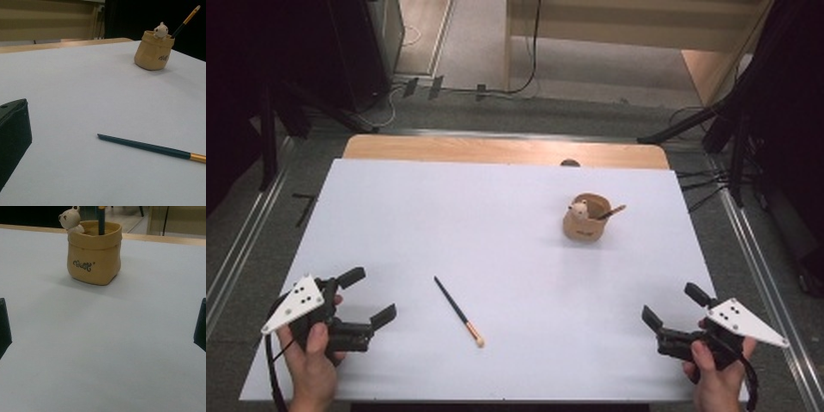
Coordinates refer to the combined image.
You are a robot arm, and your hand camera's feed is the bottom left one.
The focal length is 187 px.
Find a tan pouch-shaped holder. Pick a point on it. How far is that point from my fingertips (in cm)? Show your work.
Where the fingertips would meet: at (103, 319), depth ≈ 11.2 cm
Tan pouch-shaped holder: at (94, 251), depth ≈ 25.4 cm
Forward = object depth - fingertip depth = 25.4 - 11.2 = 14.2 cm
Right of the fingertips ≈ -0.2 cm
Down from the fingertips ≈ -8.4 cm
Distance = sqrt(forward^2 + right^2 + down^2) = sqrt(14.2^2 + (-0.2)^2 + (-8.4)^2) = 16.5 cm
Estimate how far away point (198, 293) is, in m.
0.25
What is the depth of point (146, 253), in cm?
36.3
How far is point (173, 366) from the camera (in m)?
0.17
